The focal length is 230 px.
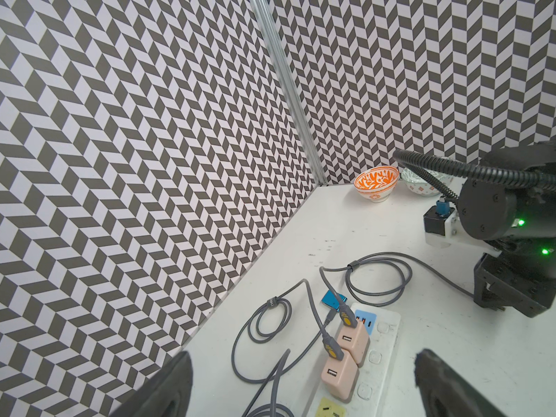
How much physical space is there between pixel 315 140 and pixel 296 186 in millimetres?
160

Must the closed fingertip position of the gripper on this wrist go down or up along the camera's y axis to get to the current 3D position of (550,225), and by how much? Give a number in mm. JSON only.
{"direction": "up", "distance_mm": 45}

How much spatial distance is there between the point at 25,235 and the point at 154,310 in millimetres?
227

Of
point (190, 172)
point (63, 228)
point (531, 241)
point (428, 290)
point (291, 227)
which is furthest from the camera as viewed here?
point (291, 227)

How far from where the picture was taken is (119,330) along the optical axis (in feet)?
1.42

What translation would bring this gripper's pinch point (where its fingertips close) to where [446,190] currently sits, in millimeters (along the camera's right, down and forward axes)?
(164, -73, 135)

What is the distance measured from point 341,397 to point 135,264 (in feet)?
1.34

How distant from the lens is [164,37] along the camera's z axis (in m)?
0.50

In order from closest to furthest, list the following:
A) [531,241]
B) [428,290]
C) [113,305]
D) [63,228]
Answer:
[531,241], [428,290], [63,228], [113,305]

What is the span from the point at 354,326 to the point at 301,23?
68.0 centimetres

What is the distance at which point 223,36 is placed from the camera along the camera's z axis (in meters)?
0.58

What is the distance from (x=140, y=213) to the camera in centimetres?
46.5

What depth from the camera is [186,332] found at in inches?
20.37

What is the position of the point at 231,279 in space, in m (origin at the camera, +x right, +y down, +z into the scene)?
(-0.116, 0.175, 0.603)

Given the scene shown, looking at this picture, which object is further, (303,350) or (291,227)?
(291,227)

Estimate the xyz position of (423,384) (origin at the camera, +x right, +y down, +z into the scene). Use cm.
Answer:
(5.2, 5.9, 7.6)

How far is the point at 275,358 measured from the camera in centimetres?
38.1

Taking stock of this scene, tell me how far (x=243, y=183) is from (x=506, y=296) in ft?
1.77

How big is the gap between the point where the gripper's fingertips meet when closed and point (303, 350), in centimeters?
32.6

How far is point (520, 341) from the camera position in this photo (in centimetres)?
25.6

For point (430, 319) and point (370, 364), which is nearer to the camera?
point (370, 364)

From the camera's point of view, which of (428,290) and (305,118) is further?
(305,118)

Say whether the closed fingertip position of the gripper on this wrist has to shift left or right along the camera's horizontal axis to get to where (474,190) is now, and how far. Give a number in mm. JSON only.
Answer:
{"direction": "right", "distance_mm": 162}

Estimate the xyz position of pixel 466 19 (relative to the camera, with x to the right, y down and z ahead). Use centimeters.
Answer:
(36.6, -34.4, 45.4)

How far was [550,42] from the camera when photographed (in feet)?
1.33

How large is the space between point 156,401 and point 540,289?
336 millimetres

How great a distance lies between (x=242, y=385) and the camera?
1.218 feet
